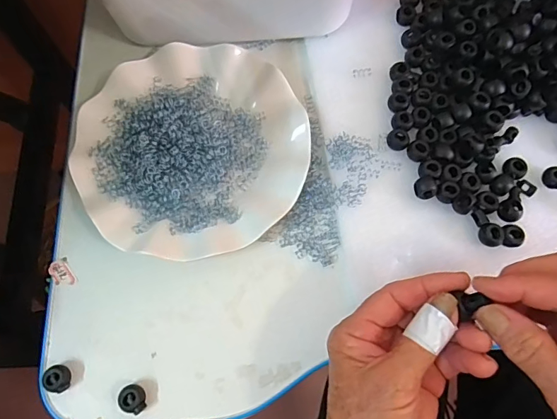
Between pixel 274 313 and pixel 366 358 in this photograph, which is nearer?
pixel 366 358

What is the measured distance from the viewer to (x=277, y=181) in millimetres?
342

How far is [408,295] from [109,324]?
0.707 feet

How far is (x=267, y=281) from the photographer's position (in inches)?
13.12

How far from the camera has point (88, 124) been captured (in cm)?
35.2

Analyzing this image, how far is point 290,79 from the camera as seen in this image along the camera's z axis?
39.3cm

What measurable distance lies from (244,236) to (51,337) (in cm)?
16.1

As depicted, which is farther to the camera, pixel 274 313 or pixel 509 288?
pixel 274 313

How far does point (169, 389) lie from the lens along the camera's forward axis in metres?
0.31

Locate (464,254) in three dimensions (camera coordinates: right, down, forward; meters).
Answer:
(0.143, 0.034, 0.333)

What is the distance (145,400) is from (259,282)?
0.11 meters

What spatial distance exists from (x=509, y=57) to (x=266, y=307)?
0.921 ft

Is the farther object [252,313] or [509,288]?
[252,313]

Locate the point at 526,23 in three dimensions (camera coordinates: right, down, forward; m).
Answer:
(0.201, -0.150, 0.351)

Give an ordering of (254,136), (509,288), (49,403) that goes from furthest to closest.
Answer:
(254,136), (49,403), (509,288)

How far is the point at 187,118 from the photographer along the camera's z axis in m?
0.35

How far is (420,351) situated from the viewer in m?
0.25

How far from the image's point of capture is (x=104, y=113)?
35.7 cm

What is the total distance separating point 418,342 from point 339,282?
3.66 inches

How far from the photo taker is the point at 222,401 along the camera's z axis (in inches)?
12.14

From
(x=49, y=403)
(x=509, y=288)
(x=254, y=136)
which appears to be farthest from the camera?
(x=254, y=136)

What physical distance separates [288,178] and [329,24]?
0.15 m

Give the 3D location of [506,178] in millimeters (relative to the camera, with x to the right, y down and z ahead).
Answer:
(179, -25, 342)
